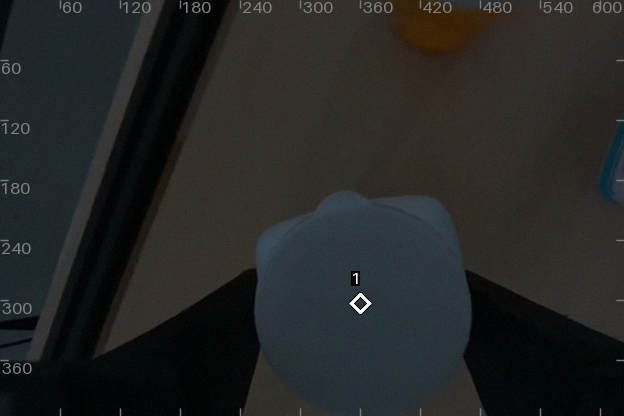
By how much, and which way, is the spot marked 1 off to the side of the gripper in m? Left by 0.004 meters
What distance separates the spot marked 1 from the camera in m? 0.072 meters
